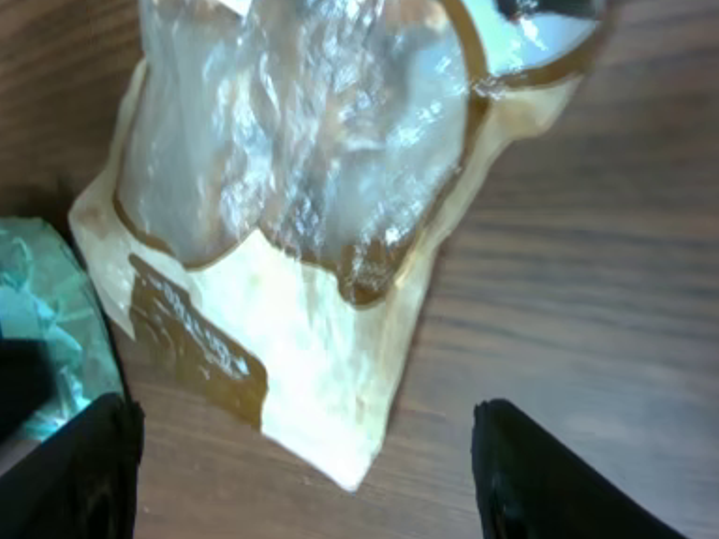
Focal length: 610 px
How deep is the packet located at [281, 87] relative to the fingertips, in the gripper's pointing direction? approximately 0.094 meters
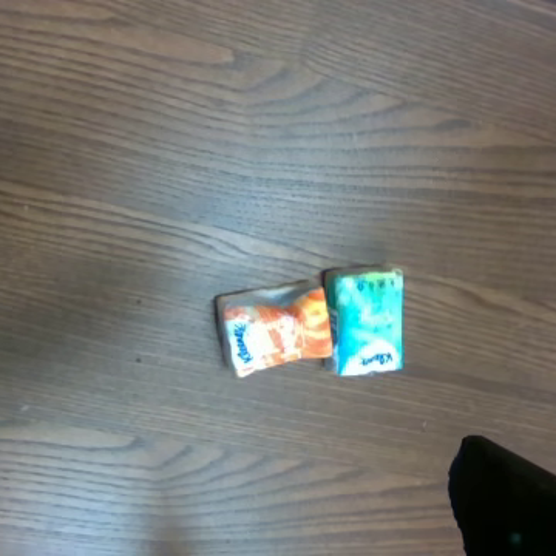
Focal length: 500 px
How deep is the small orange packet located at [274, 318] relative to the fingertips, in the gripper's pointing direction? approximately 0.224 meters
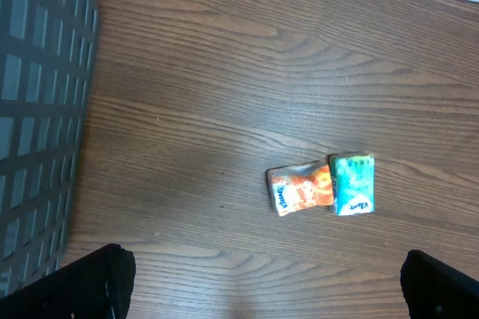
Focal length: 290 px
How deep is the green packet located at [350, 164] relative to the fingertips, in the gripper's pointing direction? approximately 0.241 meters
